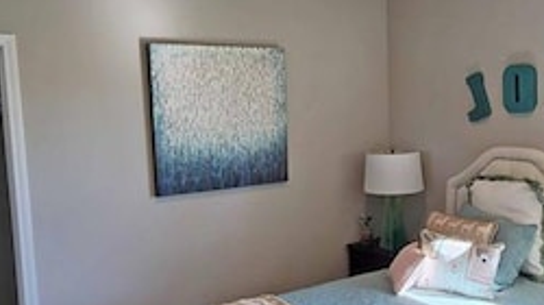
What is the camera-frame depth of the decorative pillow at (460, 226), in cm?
300.6
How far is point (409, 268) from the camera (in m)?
2.86
